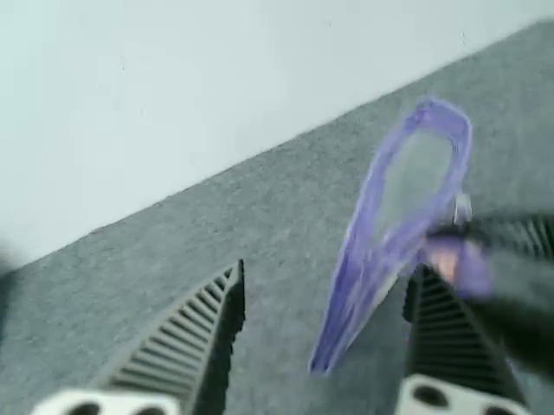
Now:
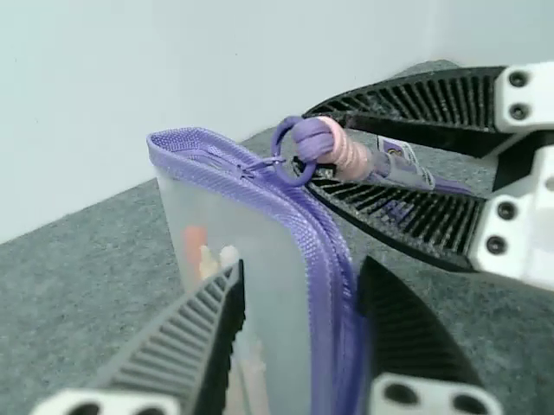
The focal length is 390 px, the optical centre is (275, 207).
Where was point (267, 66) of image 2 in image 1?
[362, 40]
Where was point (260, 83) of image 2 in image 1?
[353, 59]
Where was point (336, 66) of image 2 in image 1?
[438, 33]
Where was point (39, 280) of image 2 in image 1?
[150, 261]
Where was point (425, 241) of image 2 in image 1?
moved
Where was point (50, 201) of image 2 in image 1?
[155, 185]
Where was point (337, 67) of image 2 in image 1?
[439, 33]
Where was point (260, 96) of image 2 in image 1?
[353, 73]
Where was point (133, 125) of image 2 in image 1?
[227, 112]
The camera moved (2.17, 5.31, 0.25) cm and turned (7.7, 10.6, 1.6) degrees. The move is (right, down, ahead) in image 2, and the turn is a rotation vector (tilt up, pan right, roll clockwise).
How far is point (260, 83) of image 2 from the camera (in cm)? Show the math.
Same point in image 1: (353, 59)
Lens distortion: small
Without the rotation = (353, 59) rotated by (-7.7, -10.6, -1.6) degrees = (275, 118)
Shift in y = 118 - 83 = 35 px
Pixels from centre = 118 - 207 = -89 px
Depth = (focal length * move down - pixels from centre * move ahead) / shift = (390 * 5.31 - (-89) * 0.25) / 35 = (2070.9 - (-22.25)) / 35 = 2093.15 / 35 = 59.8 cm
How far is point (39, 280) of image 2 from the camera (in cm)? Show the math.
Same point in image 1: (150, 261)
Lens distortion: small
Without the rotation = (150, 261) rotated by (-7.7, -10.6, -1.6) degrees = (61, 328)
Shift in y = 328 - 280 = 48 px
Pixels from centre = 328 - 207 = 121 px
Depth = (focal length * move down - pixels from centre * move ahead) / shift = (390 * 5.31 - 121 * 0.25) / 48 = (2070.9 - 30.25) / 48 = 2040.65 / 48 = 42.5 cm
